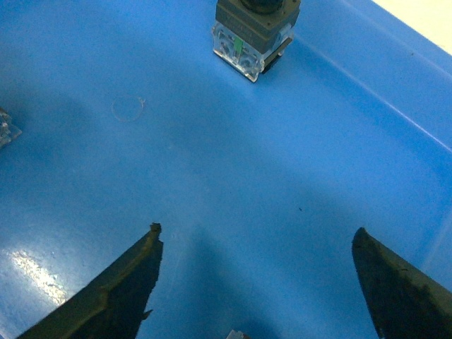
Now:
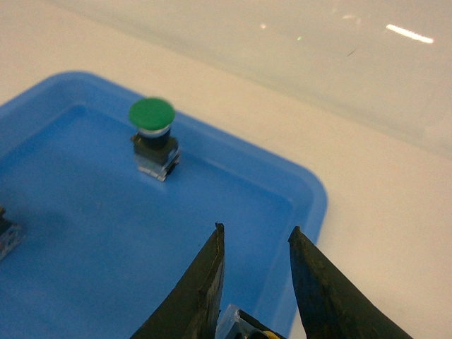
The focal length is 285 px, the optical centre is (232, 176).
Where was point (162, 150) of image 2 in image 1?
[273, 17]
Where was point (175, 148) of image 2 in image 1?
[291, 23]
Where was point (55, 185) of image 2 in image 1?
[79, 54]
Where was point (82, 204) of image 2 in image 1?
[116, 95]
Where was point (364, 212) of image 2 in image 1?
out of view
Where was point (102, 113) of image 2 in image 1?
out of view
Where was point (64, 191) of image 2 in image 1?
[91, 68]
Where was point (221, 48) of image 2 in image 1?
out of view
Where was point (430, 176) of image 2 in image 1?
out of view
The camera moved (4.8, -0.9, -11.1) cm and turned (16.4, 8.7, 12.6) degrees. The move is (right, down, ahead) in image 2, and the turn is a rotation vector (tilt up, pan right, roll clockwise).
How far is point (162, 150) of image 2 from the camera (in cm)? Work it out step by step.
Same point in image 1: (273, 17)
Lens distortion: small
Without the rotation = (273, 17) rotated by (-16.4, -8.7, -12.6) degrees = (204, 111)
Shift in x = 204 − 162 = 42 px
Pixels from centre = 204 − 232 = -28 px
Depth = (focal length × move right − pixels from centre × move ahead) ÷ shift = (285 × 4.8 − (-28) × (-11.1)) ÷ 42 = (1368 − 310.8) ÷ 42 = 1057.2 ÷ 42 = 25.2 cm
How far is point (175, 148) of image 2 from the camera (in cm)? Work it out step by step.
Same point in image 1: (291, 23)
Lens distortion: small
Without the rotation = (291, 23) rotated by (-16.4, -8.7, -12.6) degrees = (221, 114)
Shift in x = 221 − 175 = 46 px
Pixels from centre = 221 − 232 = -11 px
Depth = (focal length × move right − pixels from centre × move ahead) ÷ shift = (285 × 4.8 − (-11) × (-11.1)) ÷ 46 = (1368 − 122.1) ÷ 46 = 1245.9 ÷ 46 = 27.1 cm
